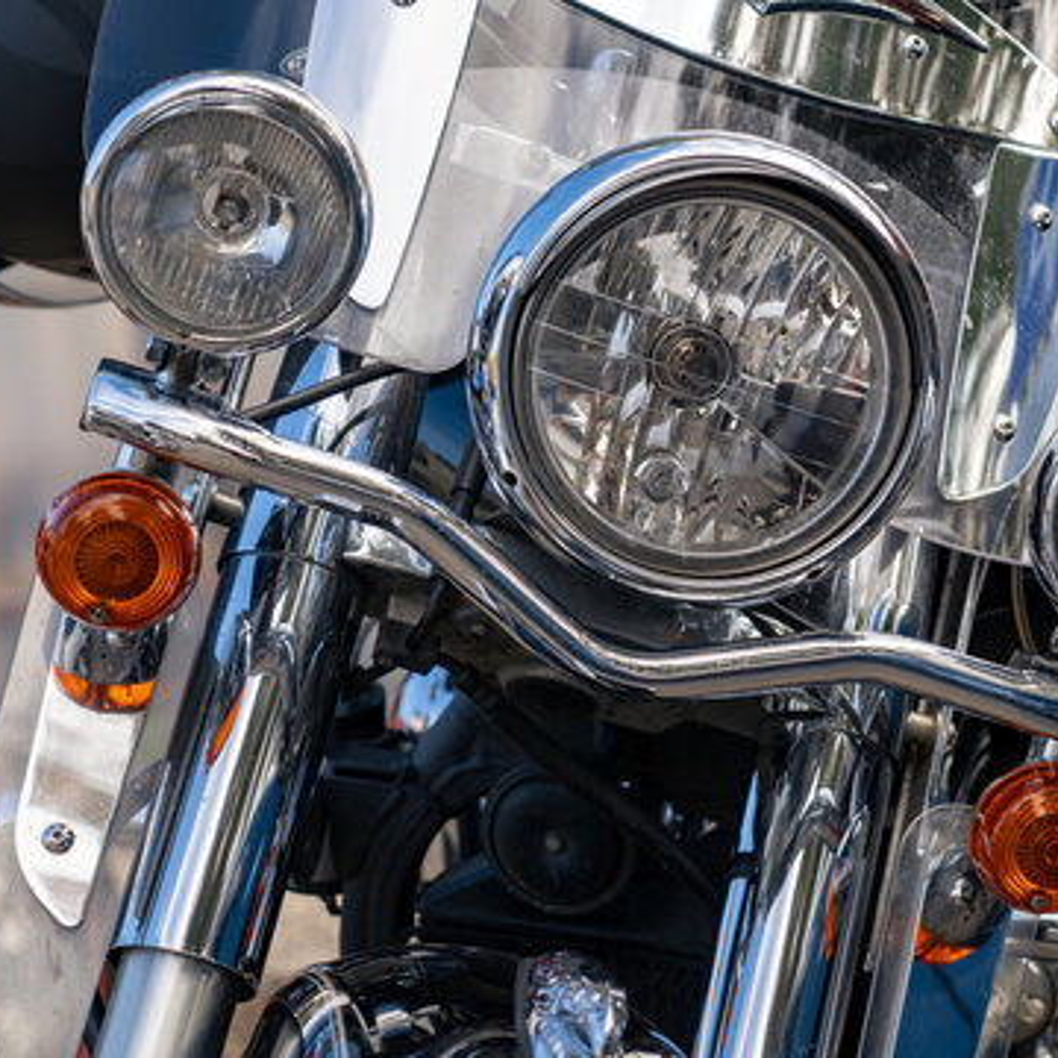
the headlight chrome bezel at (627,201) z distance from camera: 128.4 centimetres.
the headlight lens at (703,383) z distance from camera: 133.1 centimetres.
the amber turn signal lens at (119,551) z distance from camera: 136.2 centimetres.
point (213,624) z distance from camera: 141.3 centimetres.
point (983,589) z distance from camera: 148.4 centimetres.
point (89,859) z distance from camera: 143.3 centimetres.
